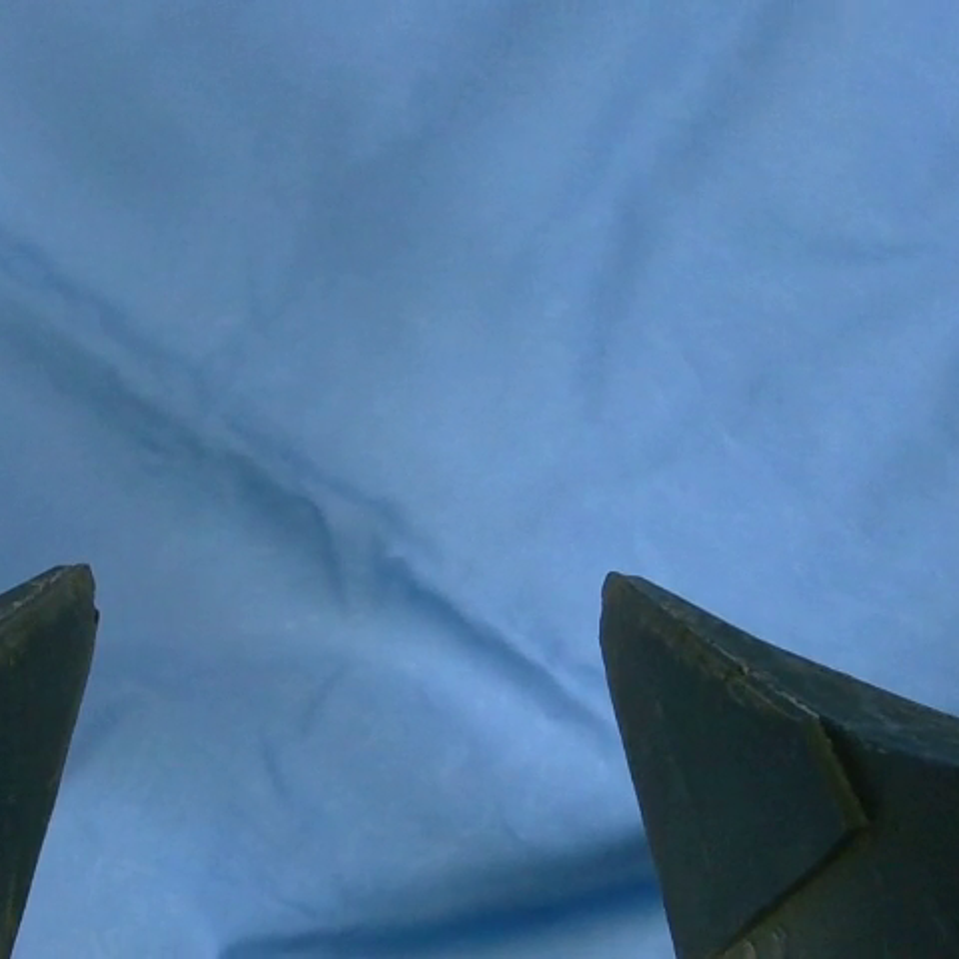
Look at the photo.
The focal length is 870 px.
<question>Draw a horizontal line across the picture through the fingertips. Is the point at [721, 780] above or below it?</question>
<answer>below</answer>
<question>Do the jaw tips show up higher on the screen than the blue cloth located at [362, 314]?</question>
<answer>no</answer>
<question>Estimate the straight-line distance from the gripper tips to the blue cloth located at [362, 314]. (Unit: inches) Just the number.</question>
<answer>3.6</answer>
